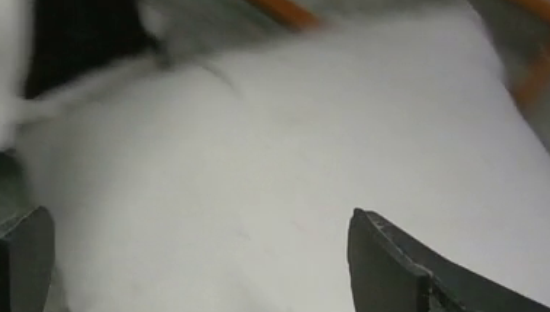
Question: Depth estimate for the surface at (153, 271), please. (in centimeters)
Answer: Approx. 28.7 centimeters.

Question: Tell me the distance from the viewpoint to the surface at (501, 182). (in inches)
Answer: Approx. 12.4 inches.

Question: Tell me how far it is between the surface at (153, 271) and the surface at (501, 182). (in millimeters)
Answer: Approx. 171 millimeters.

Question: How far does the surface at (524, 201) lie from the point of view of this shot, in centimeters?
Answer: Approx. 31.3 centimeters.

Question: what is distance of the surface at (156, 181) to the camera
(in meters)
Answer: Approx. 0.311 meters.

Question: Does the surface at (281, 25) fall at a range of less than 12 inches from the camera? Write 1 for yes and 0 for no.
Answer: 0

